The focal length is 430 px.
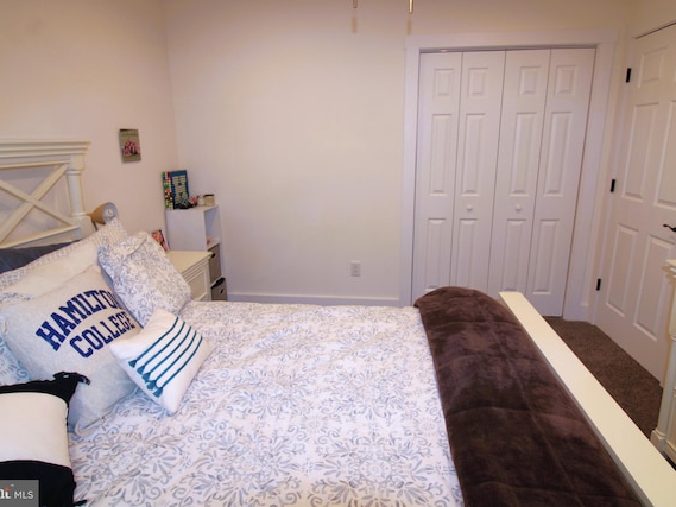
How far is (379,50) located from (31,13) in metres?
2.04

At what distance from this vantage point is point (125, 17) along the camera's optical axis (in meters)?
2.66

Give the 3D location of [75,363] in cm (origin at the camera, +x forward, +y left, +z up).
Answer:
(122, 75, -32)

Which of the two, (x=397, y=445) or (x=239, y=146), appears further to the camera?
(x=239, y=146)

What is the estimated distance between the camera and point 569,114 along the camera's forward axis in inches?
120

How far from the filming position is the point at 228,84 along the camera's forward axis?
10.5 ft

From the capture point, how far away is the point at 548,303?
3392mm

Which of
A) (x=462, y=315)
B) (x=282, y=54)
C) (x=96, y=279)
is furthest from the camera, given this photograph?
(x=282, y=54)

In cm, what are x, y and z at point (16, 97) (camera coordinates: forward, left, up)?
(188, 142, 69)

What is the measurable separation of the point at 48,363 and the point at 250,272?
2.39 m

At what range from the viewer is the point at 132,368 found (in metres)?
1.26

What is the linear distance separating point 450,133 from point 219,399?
2.57 m

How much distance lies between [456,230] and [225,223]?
1.85 metres

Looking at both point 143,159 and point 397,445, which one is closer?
point 397,445

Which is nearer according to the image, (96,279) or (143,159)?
(96,279)

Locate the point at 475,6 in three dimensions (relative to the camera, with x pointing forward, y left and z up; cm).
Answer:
(291, -94, 168)

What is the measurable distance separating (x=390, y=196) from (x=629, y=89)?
1704mm

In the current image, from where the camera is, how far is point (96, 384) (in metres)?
1.24

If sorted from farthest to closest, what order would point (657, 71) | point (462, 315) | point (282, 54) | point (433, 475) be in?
point (282, 54) > point (657, 71) > point (462, 315) > point (433, 475)

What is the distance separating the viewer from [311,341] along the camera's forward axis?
1.69 m

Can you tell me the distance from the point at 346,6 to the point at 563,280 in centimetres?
260

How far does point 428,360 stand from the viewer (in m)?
1.56

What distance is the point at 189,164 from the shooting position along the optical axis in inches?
134
